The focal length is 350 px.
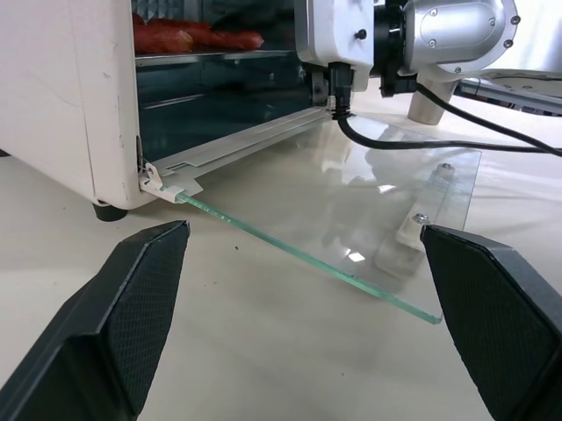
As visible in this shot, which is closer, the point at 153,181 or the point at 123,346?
the point at 123,346

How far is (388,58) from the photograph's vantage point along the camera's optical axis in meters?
0.225

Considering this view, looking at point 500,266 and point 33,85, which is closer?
point 500,266

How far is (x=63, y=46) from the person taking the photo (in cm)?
14.8

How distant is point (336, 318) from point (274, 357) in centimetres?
3.6

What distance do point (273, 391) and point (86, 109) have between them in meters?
0.147

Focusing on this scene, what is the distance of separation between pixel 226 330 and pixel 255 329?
0.041 ft

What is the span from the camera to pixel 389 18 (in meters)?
0.213

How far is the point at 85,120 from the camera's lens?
0.162 m

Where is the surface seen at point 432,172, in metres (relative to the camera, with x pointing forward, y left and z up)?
(0.321, -0.141, 0.037)

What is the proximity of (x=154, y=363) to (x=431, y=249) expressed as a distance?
0.077 m

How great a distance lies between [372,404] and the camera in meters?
0.127

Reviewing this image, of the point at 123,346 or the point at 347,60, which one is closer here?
the point at 123,346

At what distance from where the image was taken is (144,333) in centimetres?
7.0

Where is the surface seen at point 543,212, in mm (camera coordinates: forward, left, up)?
(280, -215, -1)

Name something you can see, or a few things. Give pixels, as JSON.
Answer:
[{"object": "door", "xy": [351, 219]}]

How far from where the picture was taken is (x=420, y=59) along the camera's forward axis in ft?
0.714

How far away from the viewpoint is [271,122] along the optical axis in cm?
24.7
